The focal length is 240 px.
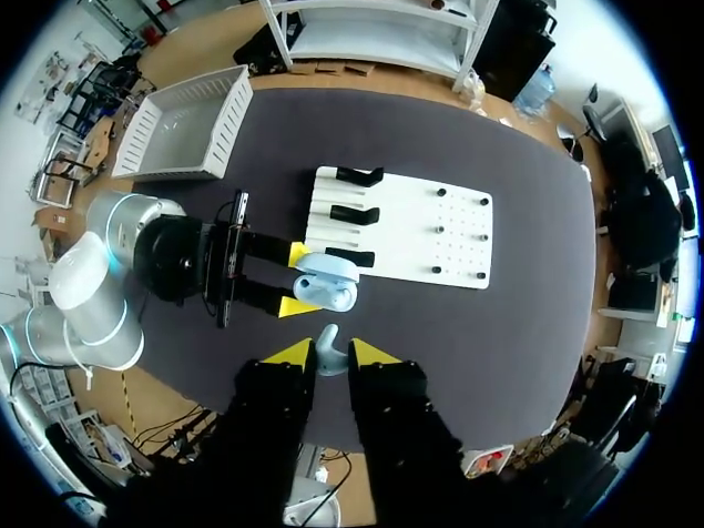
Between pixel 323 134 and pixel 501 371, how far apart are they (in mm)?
529

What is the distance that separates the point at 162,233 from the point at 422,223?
0.326 meters

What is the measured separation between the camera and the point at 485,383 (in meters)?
0.332

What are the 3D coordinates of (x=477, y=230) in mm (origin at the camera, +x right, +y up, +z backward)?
(203, 53, -338)

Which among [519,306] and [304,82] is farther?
[304,82]

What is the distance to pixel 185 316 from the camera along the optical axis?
35.0 centimetres

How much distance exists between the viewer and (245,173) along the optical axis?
14.15 inches

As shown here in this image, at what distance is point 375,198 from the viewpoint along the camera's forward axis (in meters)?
0.343

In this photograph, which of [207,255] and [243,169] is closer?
[207,255]

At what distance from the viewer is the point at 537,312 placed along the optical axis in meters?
0.334

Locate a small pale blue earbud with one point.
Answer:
(328,344)

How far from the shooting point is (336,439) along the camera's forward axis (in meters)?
0.336

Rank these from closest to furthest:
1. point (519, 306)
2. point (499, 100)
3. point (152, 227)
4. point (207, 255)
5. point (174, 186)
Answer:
point (152, 227) < point (207, 255) < point (519, 306) < point (174, 186) < point (499, 100)

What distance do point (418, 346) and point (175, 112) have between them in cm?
75.0

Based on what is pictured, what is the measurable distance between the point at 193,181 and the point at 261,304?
345 millimetres

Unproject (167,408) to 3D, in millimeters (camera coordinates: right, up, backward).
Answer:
(-1322, -1088, -1063)

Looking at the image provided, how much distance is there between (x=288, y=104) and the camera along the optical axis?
1.198 ft

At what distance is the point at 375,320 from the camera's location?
34.3 centimetres
